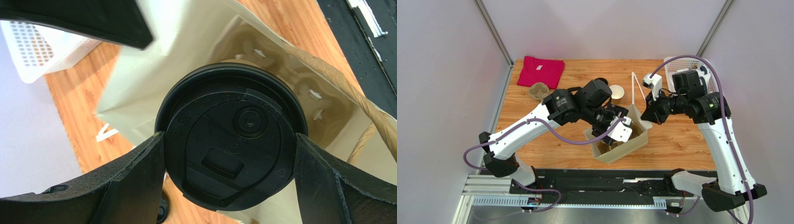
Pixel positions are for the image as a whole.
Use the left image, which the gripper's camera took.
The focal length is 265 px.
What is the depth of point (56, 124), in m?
0.713
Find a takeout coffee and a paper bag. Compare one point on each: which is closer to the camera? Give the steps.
Takeout coffee: at (231, 136), depth ≈ 13.8 cm
Paper bag: at (170, 26), depth ≈ 18.3 cm
Compare the depths: 13.8 < 18.3
Closer: takeout coffee
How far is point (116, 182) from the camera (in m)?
0.081
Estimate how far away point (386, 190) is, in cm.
7.5
